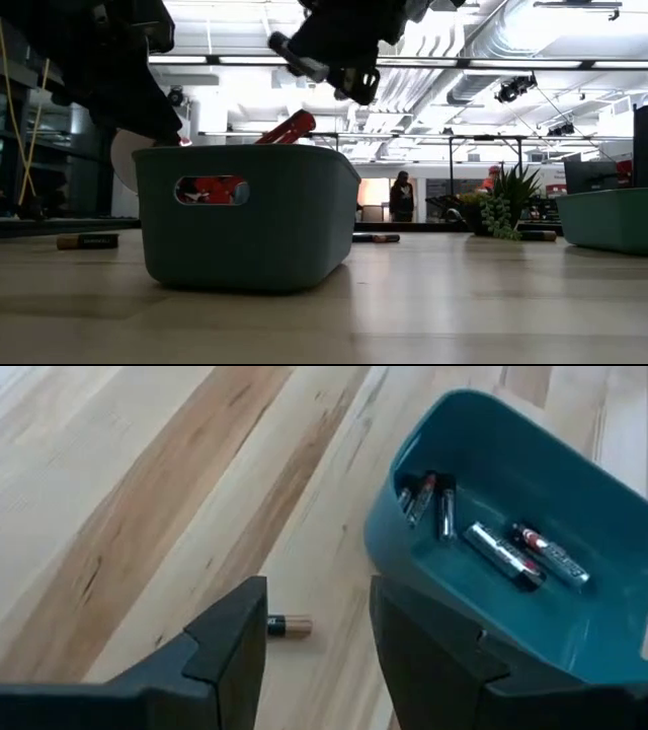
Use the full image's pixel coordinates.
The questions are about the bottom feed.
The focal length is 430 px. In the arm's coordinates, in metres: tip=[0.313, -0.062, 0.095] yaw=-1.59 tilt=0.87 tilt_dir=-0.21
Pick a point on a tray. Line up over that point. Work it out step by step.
Tray: pixel (523, 546)
Where the gripper would land: (257, 670)
Offset right in the image ~ 0.158 m
Offset up in the image ~ 0.075 m
Image right, in the arm's axes = (cos(yaw), sin(yaw)) = (cos(-1.59), sin(-1.59)) = (-0.019, -1.000)
Image up, in the arm's axes = (-sin(yaw), cos(yaw)) = (1.000, -0.019)
Move = offset right * image right + offset up * image up = 0.158 * (-0.019, -1.000) + 0.075 * (1.000, -0.019) = (0.072, -0.159) m
Target = tip + move = (0.313, -0.062) + (0.072, -0.159) = (0.385, -0.221) m
Length of the move = sqrt(0.072**2 + (-0.159)**2) = 0.175 m
Lined up already (within 0.02 m)? 0.175 >= 0.02, so no
